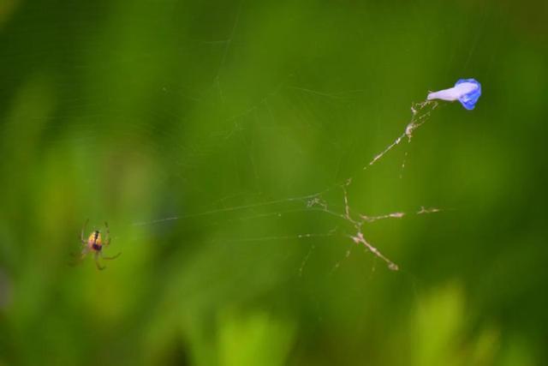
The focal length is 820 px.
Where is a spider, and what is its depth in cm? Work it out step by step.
Pixel: (96, 244)
Edge pixels: (88, 219), (102, 269)
Span in the image = √((102 − 88)² + (269 − 219)²) = 52 px
Physical span ≈ 1.3 cm
Distance = focal length × physical span ÷ span in the image = 820 × 1.3 ÷ 52 = 20.5 cm
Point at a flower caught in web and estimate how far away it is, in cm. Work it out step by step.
Pixel: (460, 93)
Edge pixels: (427, 97), (480, 91)
Span in the image = √((480 − 427)² + (97 − 91)²) = 53 px
Physical span ≈ 1.4 cm
Distance = focal length × physical span ÷ span in the image = 820 × 1.4 ÷ 53 = 21.7 cm
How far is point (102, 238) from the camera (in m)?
0.21
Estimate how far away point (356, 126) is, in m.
0.21
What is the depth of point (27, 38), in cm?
20.7
